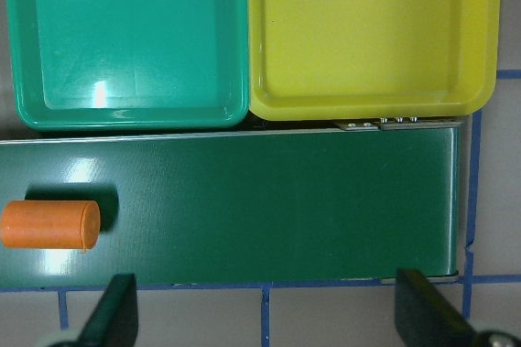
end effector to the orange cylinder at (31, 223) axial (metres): 0.24
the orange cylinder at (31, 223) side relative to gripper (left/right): left
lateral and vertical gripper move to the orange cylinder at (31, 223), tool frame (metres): left: 0.20, down: 0.06
